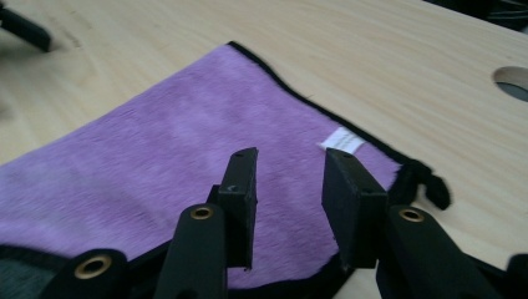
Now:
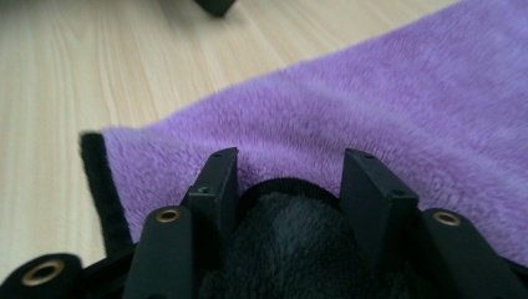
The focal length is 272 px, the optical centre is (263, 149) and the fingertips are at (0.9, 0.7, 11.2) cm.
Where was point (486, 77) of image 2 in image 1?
[167, 134]
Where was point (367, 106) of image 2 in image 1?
[74, 176]
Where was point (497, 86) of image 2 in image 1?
[173, 139]
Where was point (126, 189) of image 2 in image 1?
out of view
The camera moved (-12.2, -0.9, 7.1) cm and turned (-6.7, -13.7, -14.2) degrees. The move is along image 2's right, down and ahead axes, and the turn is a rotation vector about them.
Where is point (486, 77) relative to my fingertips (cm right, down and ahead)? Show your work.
Same point in image 1: (167, 134)
Lens distortion: small
Without the rotation = (167, 134) rotated by (6.7, 13.7, 14.2) degrees = (244, 89)
Parallax in x = 244 - 486 = -242 px
Pixels from centre = 244 - 263 = -19 px
Depth = (focal length * move right - pixels from centre * move ahead) / parallax = (272 * (-12.2) - (-19) * 7.1) / (-242) = (-3318.4 - (-134.9)) / (-242) = -3183.5 / (-242) = 13.2 cm
Right of the camera ~ 11.0 cm
Down from the camera ~ -3.5 cm
Offset = (right, down, depth) - fingertips = (11.0, -3.5, 13.2) - (0.9, 0.7, 11.2) = (10.1, -4.2, 2.0) cm
Between the fingers? no
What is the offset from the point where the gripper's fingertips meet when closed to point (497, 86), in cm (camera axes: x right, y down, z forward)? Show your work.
Same point in image 1: (173, 139)
Lens distortion: small
Without the rotation = (173, 139) rotated by (6.7, 13.7, 14.2) degrees = (249, 95)
Parallax in x = 249 - 497 = -248 px
Pixels from centre = 249 - 263 = -14 px
Depth = (focal length * move right - pixels from centre * move ahead) / parallax = (272 * (-12.2) - (-14) * 7.1) / (-248) = (-3318.4 - (-99.4)) / (-248) = -3219 / (-248) = 13.0 cm
Right of the camera = (x - centre x) * depth / focal length = (497 - 263) * 13.0 / 272 = 11.2 cm
Down from the camera = (y - centre y) * depth / focal length = (86 - 149) * 13.0 / 272 = -3.0 cm
Offset = (right, down, depth) - fingertips = (11.2, -3.0, 13.0) - (0.9, 0.7, 11.2) = (10.3, -3.7, 1.8) cm
Between the fingers? no
